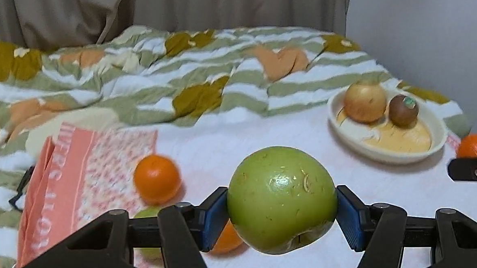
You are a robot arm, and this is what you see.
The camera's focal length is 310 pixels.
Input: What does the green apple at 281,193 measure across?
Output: 48 mm
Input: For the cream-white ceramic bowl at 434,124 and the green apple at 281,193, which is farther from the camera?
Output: the cream-white ceramic bowl
